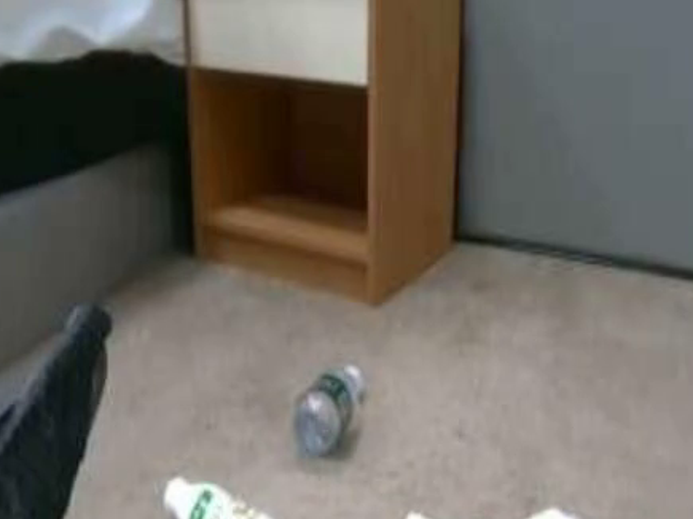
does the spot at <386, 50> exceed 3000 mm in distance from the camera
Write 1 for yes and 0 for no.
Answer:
0
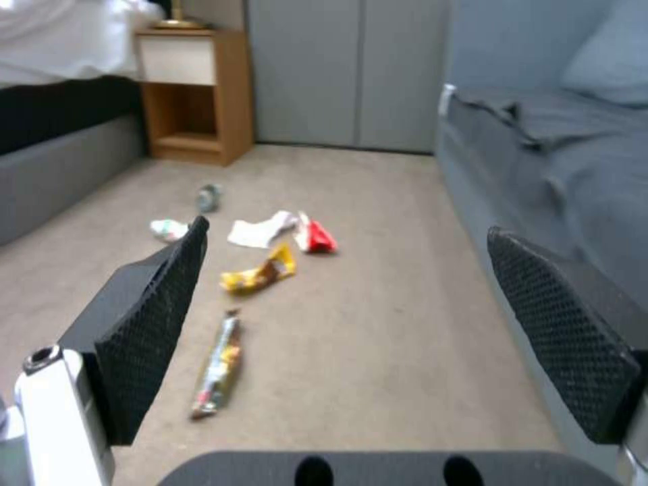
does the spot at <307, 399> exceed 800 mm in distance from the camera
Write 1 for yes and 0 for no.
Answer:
0
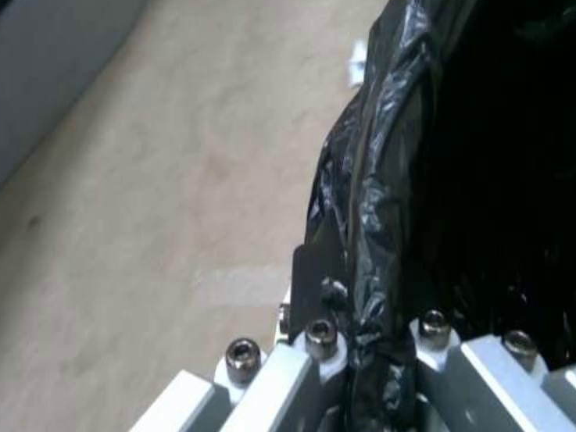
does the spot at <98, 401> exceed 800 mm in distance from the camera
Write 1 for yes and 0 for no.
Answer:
0
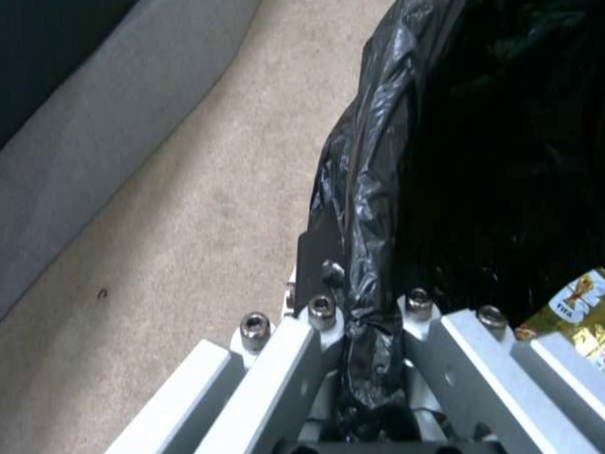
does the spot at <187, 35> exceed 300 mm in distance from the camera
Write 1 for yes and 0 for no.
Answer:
1
